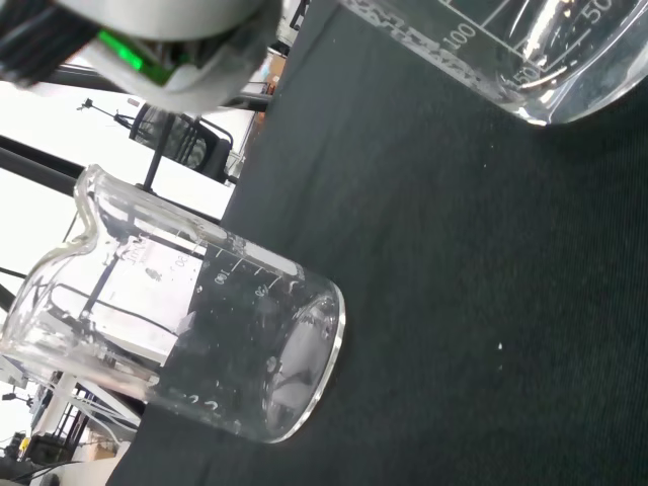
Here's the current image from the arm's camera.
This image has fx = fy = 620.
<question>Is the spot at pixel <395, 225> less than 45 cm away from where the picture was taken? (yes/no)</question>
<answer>yes</answer>
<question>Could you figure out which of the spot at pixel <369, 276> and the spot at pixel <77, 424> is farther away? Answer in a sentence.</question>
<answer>It would be the spot at pixel <77, 424>.</answer>
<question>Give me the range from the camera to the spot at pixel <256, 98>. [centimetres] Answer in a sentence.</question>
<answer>The spot at pixel <256, 98> sits about 63.6 cm away.</answer>
